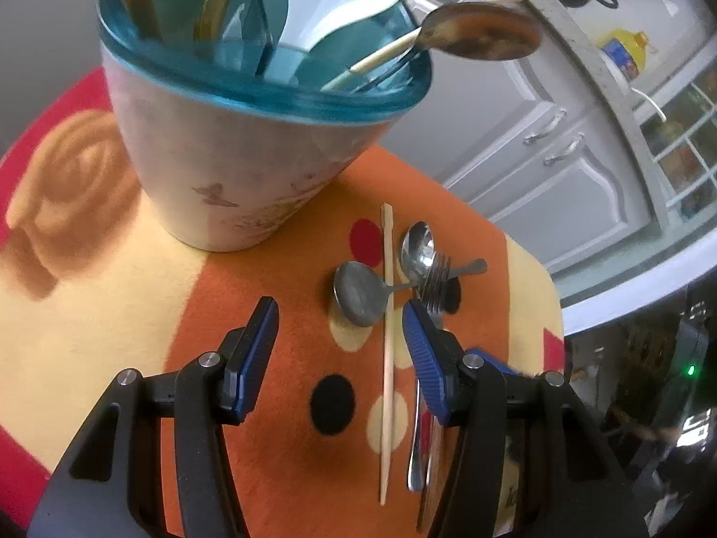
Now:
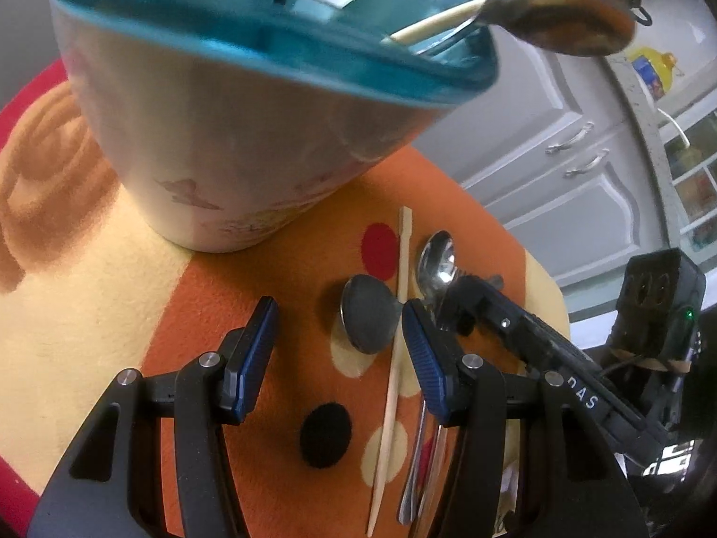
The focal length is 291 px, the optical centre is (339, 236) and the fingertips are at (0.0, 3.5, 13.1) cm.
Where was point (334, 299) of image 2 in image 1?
[329, 284]
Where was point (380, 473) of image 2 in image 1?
[386, 439]
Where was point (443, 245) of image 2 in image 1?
[422, 234]
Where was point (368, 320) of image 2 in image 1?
[360, 299]
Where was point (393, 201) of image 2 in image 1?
[375, 199]
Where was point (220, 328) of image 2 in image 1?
[233, 316]
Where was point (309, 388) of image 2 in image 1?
[312, 363]
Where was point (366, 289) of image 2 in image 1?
[356, 274]
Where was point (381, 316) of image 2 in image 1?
[372, 297]
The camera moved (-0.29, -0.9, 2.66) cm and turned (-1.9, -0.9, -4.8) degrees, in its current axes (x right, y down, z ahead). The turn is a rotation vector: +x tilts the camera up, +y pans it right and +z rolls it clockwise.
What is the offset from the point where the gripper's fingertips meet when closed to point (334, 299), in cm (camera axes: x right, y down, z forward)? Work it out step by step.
Match in image 1: (329, 284)
Lens distortion: small
With the camera's turn undone = (329, 284) rotated by (1.9, 0.9, 4.8) degrees = (330, 273)
Disparity in y = 273 - 299 = -26 px
Pixels from centre = 273 - 236 = 37 px
Depth = (focal length * move down - pixels from centre * move ahead) / disparity = (291 * (-0.9) - 37 * 2.66) / (-26) = (-261.9 - 98.42) / (-26) = -360.32 / (-26) = 13.9 cm
Right of the camera = (x - centre x) * depth / focal length = (334 - 339) * 13.9 / 291 = -0.2 cm
Down from the camera = (y - centre y) * depth / focal length = (299 - 236) * 13.9 / 291 = 3.0 cm
From the fingertips = (right, down, depth) - fingertips = (-0.2, 3.0, 13.9) - (0.0, 3.5, 13.1) = (-0.2, -0.5, 0.8) cm
Is that point where the fingertips would close? maybe
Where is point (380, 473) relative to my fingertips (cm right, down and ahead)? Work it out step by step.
Match in image 1: (386, 439)
Lens distortion: too large to triangulate
Depth ≈ 11.7 cm
Right of the camera ≈ 2.2 cm
Down from the camera ≈ 12.8 cm
From the fingertips = (right, down, depth) - fingertips = (2.2, 12.8, 11.7) - (0.0, 3.5, 13.1) = (2.2, 9.3, -1.4) cm
Is that point where the fingertips would close? no
